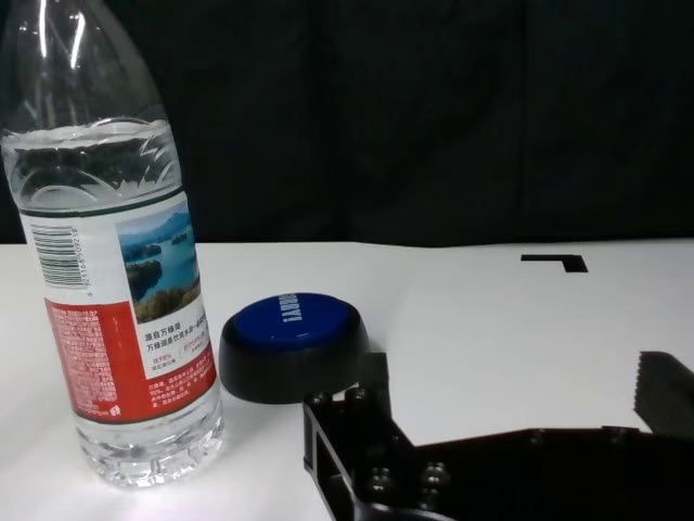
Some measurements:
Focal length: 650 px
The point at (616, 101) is 118 mm above the work surface.
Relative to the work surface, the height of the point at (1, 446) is 0 mm.
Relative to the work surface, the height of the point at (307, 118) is 116 mm.
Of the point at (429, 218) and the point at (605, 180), the point at (429, 218) is lower.
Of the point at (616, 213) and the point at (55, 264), the point at (616, 213) is lower.
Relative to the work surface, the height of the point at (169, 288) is 89 mm.
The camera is 178 mm above the work surface.
